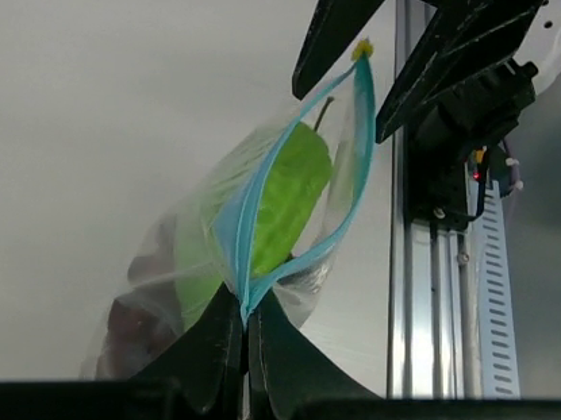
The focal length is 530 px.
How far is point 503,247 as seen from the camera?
58.5 centimetres

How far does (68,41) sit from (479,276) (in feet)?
1.628

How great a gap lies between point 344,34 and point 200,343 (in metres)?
0.174

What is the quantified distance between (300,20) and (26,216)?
41.4cm

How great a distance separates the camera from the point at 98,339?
1.353ft

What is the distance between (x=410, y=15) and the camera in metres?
0.740

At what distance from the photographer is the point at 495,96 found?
0.490m

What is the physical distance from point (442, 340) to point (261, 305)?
1.417 ft

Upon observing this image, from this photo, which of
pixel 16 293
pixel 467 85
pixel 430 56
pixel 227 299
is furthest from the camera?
pixel 467 85

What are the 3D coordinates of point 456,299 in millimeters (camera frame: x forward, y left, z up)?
(535, -174, -89)

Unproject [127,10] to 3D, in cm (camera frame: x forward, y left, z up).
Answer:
(59.6, 17.5, 22.8)

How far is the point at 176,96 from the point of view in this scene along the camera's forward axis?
0.556 metres

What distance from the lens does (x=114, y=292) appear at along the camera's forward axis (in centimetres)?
43.6

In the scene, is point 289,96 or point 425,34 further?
point 289,96

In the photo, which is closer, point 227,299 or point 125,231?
point 227,299

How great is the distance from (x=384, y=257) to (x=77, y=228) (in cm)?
29.6

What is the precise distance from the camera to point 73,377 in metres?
0.395

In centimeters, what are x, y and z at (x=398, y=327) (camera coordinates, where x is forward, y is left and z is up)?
(50.3, -11.0, -11.1)

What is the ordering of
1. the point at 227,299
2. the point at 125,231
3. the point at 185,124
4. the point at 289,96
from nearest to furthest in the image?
1. the point at 227,299
2. the point at 125,231
3. the point at 185,124
4. the point at 289,96

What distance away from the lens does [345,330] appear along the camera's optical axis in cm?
48.6

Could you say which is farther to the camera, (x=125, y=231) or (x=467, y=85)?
(x=467, y=85)

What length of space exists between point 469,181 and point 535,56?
17.0 centimetres

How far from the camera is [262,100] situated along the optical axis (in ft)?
1.931
